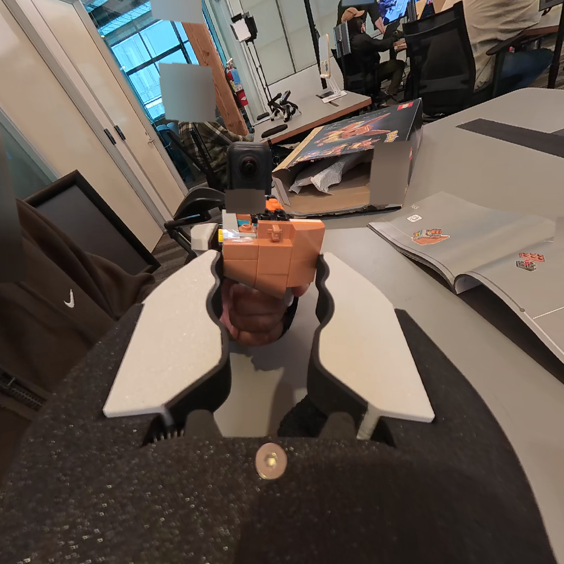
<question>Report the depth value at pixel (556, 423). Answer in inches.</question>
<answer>Maybe 7.6 inches.</answer>
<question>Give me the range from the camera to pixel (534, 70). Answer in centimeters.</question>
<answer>179.2 centimeters from the camera.</answer>
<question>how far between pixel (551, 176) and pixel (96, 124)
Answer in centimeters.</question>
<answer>Straight line: 340.5 centimeters.</answer>
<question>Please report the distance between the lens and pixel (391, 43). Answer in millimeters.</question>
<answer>3046 millimeters from the camera.</answer>
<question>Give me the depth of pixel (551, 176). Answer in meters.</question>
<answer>About 0.379 meters from the camera.</answer>
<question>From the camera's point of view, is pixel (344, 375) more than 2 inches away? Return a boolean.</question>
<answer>true</answer>
